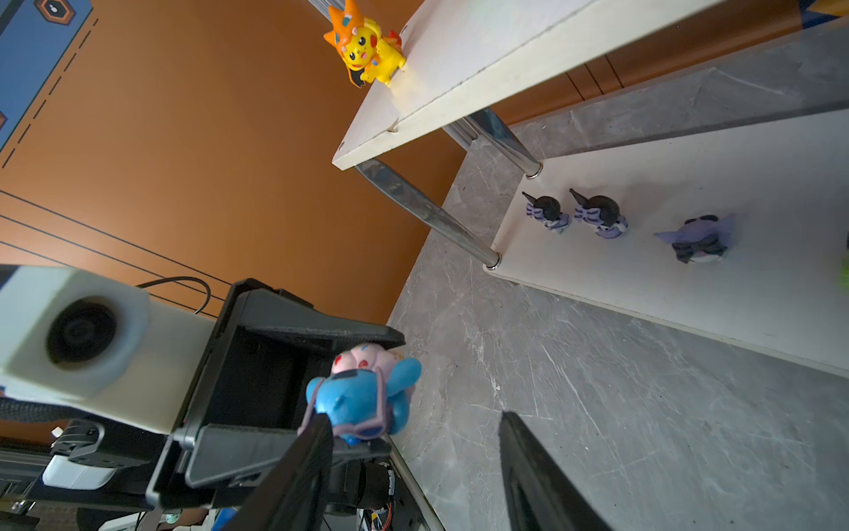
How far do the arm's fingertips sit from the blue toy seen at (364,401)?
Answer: 22 mm.
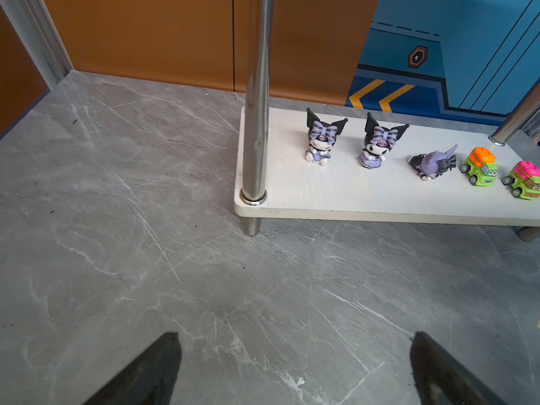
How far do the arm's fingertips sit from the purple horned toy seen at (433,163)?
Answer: 306 mm.
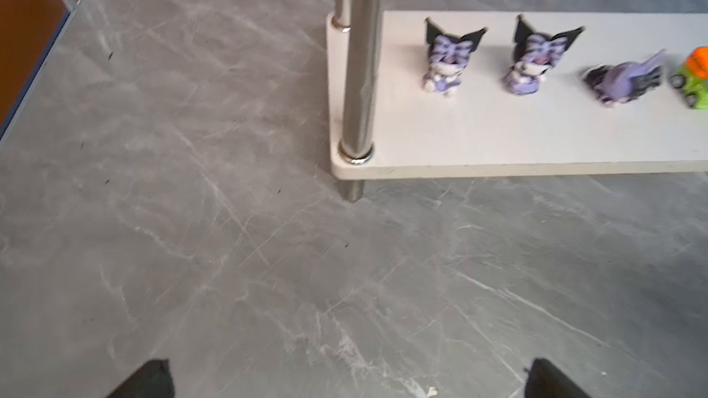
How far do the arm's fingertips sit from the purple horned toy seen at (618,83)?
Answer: 349 mm.
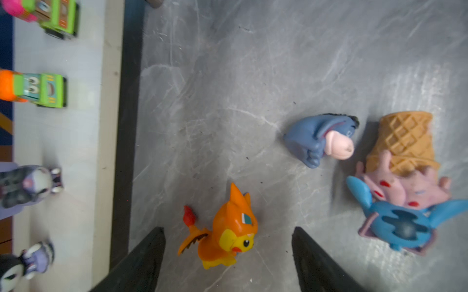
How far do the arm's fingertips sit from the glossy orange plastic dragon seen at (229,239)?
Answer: 36 mm.
